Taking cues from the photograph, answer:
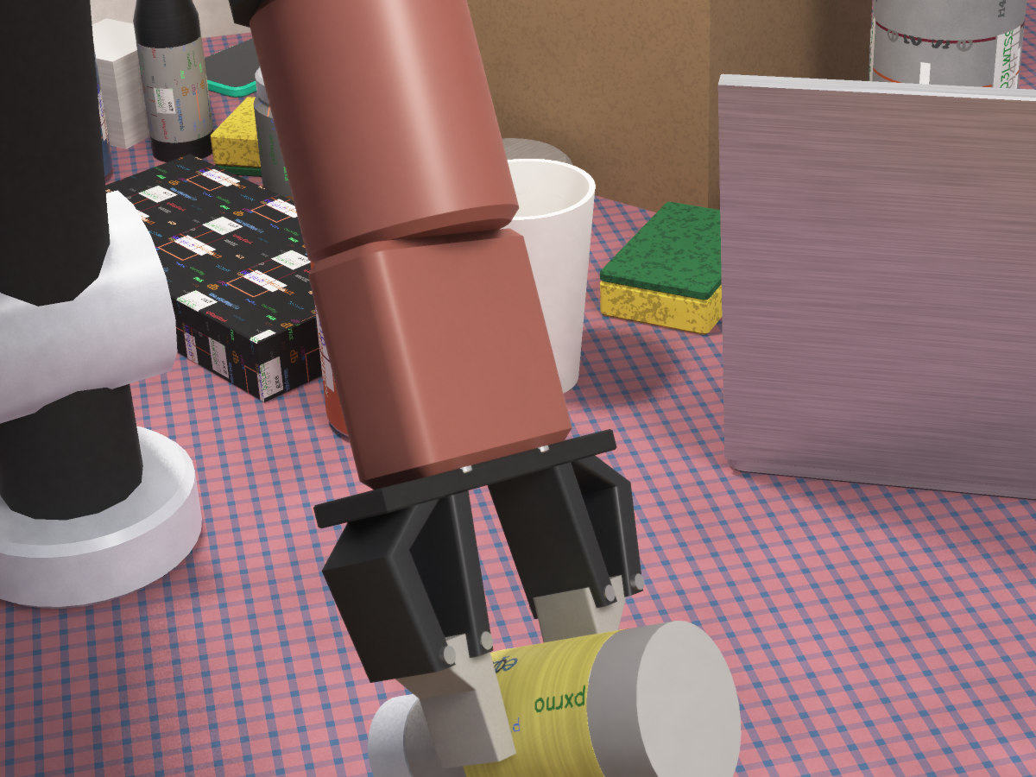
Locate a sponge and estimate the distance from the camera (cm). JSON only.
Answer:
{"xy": [668, 272], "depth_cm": 107.6}

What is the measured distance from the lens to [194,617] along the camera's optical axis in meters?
0.86

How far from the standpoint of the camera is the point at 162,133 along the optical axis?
1298mm

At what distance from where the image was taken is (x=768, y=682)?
81.0 centimetres

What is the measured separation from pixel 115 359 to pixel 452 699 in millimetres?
403

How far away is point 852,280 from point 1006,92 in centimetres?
11.4

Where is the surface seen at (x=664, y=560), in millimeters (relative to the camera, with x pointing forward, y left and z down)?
(888, -67, 79)

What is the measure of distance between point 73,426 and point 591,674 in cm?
43.8

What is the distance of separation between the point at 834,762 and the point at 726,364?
21.4cm

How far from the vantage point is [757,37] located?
1.17m

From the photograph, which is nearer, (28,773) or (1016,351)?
(28,773)

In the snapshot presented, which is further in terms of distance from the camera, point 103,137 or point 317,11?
point 103,137

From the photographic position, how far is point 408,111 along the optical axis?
48.4 cm

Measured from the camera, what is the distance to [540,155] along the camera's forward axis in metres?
1.21

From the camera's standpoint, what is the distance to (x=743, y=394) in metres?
0.92

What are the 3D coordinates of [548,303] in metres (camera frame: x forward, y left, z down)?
(0.983, -0.016, -0.043)

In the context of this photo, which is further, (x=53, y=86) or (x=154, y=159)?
(x=154, y=159)

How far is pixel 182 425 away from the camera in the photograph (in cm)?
101.0
